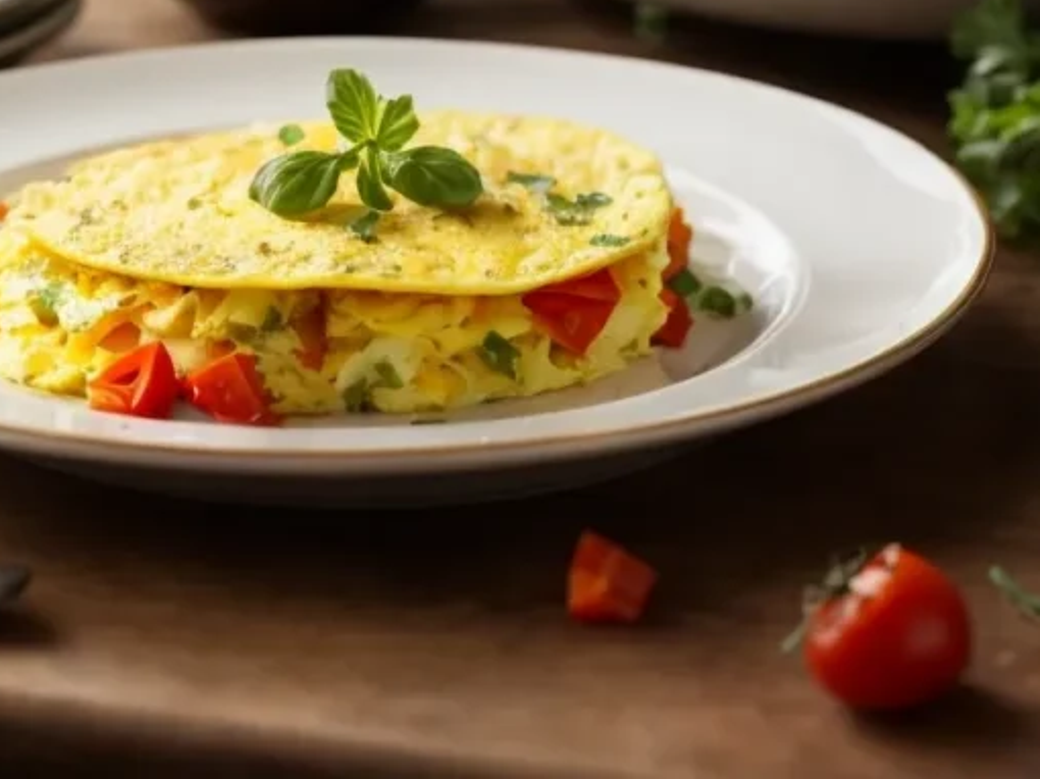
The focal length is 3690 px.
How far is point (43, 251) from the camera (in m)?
0.842
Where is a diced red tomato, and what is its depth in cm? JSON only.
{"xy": [231, 392], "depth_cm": 81.1}
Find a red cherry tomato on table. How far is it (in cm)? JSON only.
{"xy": [890, 633], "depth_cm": 72.8}
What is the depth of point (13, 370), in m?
0.828
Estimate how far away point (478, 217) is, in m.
0.846
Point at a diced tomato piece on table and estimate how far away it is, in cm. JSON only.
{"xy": [608, 582], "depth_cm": 77.4}
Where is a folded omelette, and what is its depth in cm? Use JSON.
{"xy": [327, 270], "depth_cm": 80.8}
